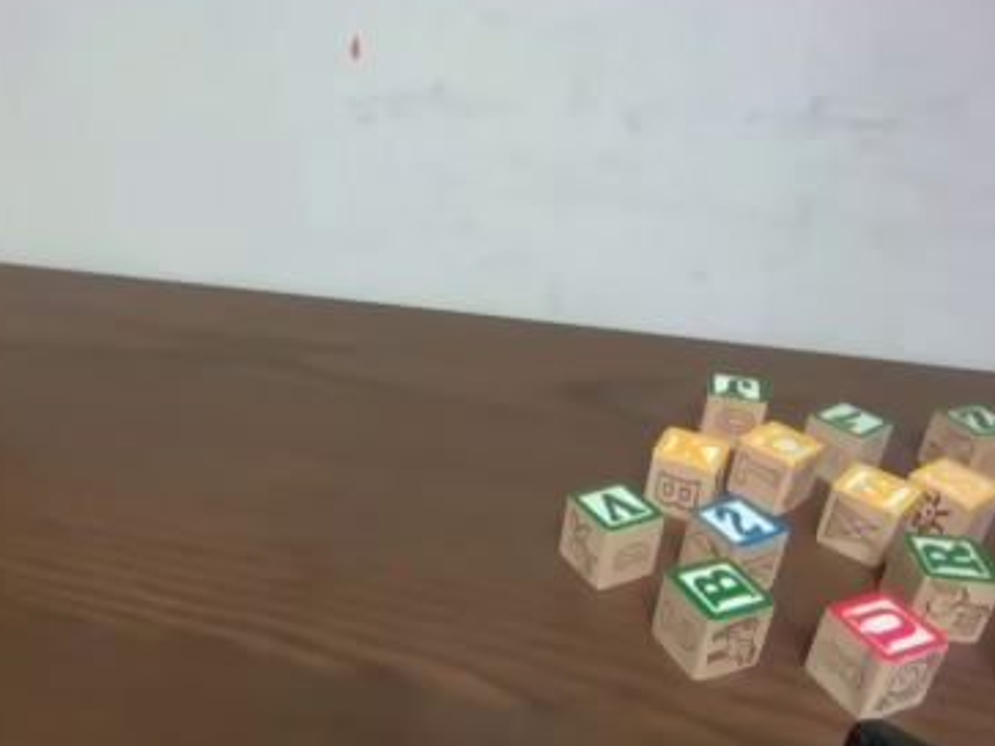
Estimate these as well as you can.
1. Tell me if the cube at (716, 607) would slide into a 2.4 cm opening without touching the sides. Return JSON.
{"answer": false}
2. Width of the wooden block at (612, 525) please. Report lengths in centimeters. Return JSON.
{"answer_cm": 3.8}
